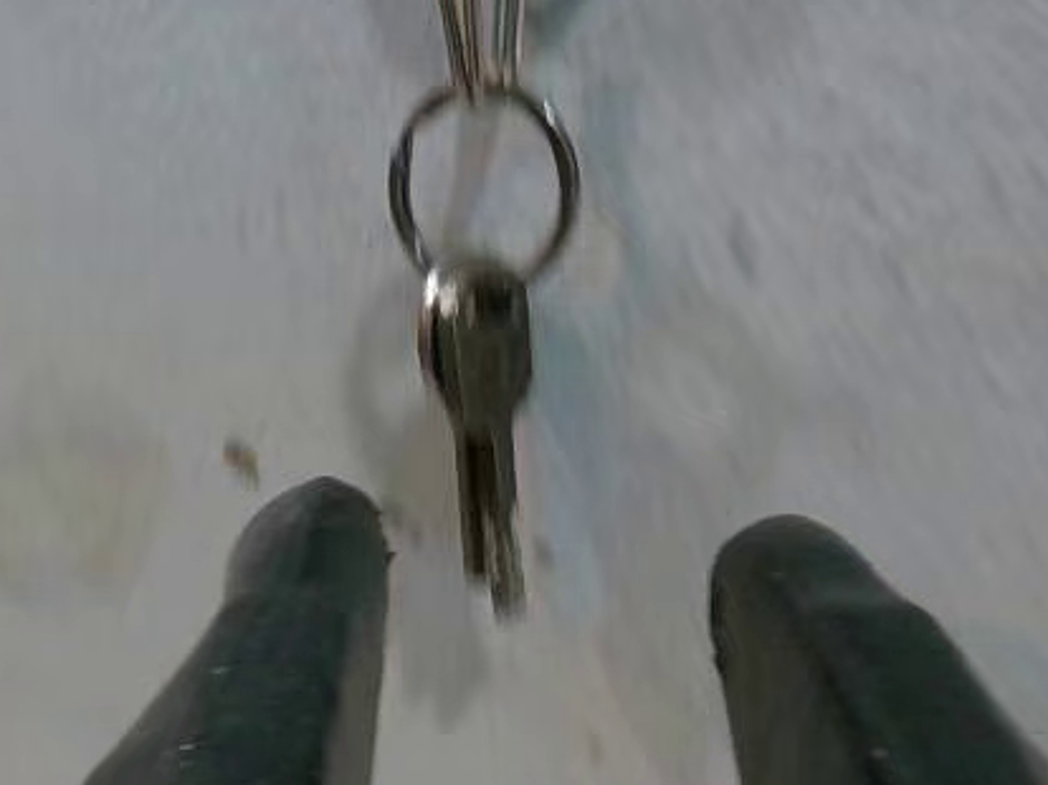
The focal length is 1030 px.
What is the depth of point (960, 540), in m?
0.118
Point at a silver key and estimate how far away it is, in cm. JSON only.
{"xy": [474, 302], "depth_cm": 13.1}
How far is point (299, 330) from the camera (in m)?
0.157
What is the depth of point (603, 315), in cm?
13.1
